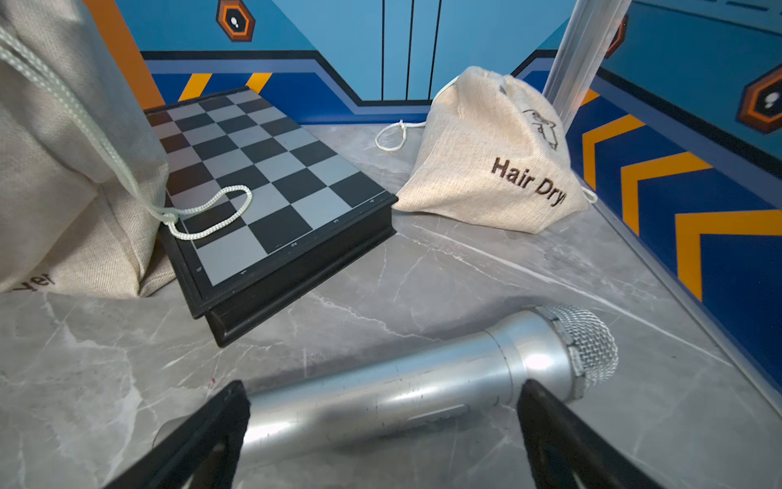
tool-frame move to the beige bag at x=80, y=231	Left 19.1 cm, then up 1.5 cm, then forward 9.1 cm
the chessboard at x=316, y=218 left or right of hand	Left
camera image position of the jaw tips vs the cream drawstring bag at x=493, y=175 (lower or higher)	Lower
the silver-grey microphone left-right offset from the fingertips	Right 8.6 cm
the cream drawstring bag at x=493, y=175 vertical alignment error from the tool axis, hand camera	Up 3.3 cm
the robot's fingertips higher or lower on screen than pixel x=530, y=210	Lower
